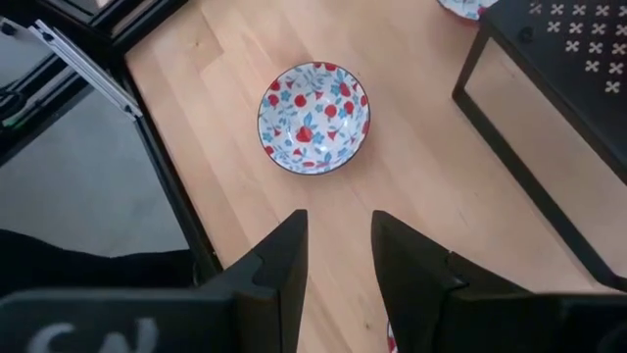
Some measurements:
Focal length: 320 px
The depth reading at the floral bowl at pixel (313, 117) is 38 centimeters.
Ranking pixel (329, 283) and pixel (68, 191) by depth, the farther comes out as pixel (68, 191).
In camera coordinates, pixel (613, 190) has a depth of 30 centimeters.
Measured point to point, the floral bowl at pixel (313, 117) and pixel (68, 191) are 173 centimeters apart.
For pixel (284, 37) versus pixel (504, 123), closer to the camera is pixel (504, 123).
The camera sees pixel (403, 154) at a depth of 35 centimeters.
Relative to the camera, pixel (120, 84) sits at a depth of 47 centimeters.
